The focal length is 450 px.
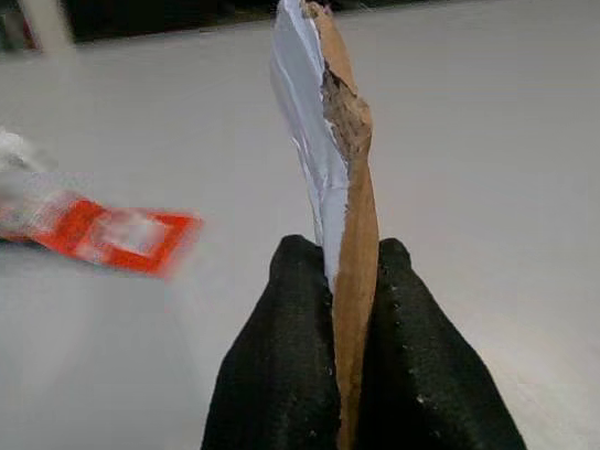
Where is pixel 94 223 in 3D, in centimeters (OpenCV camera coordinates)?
(-14.0, -0.1, 30.4)

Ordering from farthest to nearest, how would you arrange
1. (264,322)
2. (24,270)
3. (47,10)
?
(47,10)
(24,270)
(264,322)

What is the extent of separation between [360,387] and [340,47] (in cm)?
6.4

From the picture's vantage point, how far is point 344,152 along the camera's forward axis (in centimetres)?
7.6

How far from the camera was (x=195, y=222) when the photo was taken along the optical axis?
319mm

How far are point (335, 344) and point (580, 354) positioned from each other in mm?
204

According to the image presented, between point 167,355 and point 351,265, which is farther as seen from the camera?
point 167,355

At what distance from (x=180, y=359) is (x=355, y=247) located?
0.177m

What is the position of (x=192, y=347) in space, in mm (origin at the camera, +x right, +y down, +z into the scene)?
(-54, 62, 225)

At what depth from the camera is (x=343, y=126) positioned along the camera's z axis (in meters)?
0.078

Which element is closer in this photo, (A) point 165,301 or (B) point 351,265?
(B) point 351,265

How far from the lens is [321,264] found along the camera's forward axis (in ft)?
0.248

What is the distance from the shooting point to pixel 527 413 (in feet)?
0.624

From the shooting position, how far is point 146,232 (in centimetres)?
30.2

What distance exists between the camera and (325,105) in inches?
3.37

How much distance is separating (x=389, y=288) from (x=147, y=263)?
0.237 m

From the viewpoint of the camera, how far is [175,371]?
21.4 cm

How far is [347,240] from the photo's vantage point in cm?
6.8

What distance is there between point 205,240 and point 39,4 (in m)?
0.922

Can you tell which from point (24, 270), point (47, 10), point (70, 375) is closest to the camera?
point (70, 375)

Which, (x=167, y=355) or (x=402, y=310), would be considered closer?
(x=402, y=310)

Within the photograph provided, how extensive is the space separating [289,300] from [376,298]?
14 millimetres

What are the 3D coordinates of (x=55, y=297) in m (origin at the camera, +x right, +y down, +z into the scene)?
(-0.140, 0.042, 0.257)
